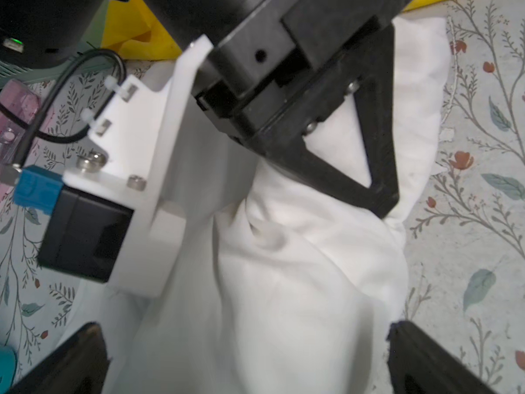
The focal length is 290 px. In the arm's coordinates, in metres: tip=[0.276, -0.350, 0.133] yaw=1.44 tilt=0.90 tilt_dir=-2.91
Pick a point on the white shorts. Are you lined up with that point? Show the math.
White shorts: at (278, 294)
Spot straight below the gripper: (260, 329)
Offset right in the picture: about 0.006 m
Offset up in the picture: about 0.012 m
Picture right, in the arm's axes = (cos(yaw), sin(yaw)) = (cos(1.44), sin(1.44)) = (0.130, 0.991)
Picture up, in the arm's axes = (-sin(yaw), cos(yaw)) = (-0.991, 0.130)
Move = offset right * picture right + offset up * picture up = 0.006 * (0.130, 0.991) + 0.012 * (-0.991, 0.130) = (-0.011, 0.008) m
New position = tip + move = (0.276, -0.350) + (-0.011, 0.008) = (0.265, -0.342) m
Distance to move = sqrt((-0.011)^2 + 0.008^2) = 0.014 m
Lined up (within 0.02 m)? 0.014 < 0.02, so yes
